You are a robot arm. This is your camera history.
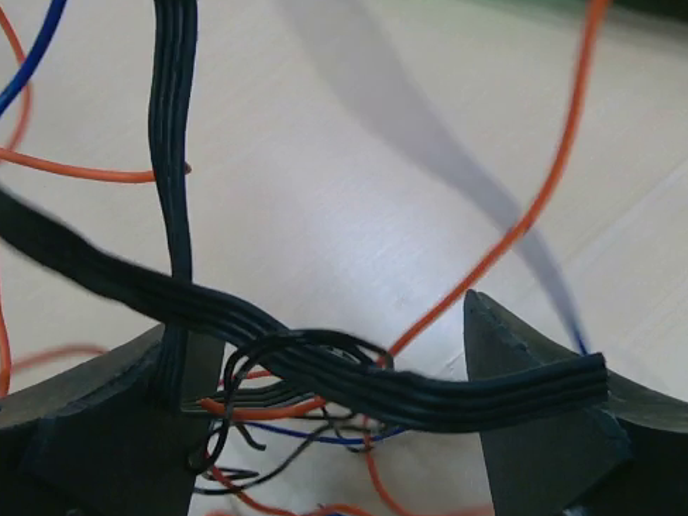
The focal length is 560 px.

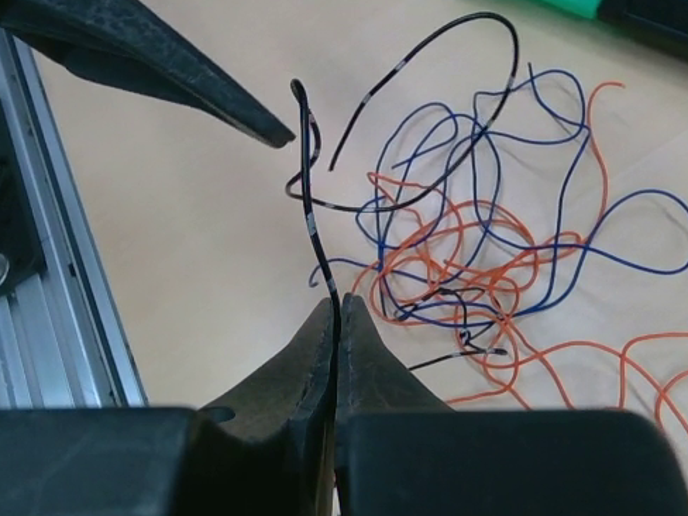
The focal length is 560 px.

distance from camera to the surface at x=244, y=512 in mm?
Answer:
The surface at x=244, y=512 sits 47 mm from the camera.
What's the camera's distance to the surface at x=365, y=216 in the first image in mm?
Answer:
The z-distance from the camera to the surface at x=365, y=216 in the first image is 220 mm.
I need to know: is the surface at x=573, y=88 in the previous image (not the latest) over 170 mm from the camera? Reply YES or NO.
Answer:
YES
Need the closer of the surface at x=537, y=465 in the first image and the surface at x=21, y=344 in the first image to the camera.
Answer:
Of the surface at x=537, y=465 in the first image and the surface at x=21, y=344 in the first image, the shallower in depth is the surface at x=537, y=465 in the first image.
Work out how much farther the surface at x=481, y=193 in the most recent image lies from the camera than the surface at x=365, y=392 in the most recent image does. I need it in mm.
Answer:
From the camera, the surface at x=481, y=193 in the most recent image is more distant than the surface at x=365, y=392 in the most recent image by 252 mm.
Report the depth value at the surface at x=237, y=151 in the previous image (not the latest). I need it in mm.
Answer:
Seen from the camera, the surface at x=237, y=151 in the previous image (not the latest) lies at a depth of 248 mm.
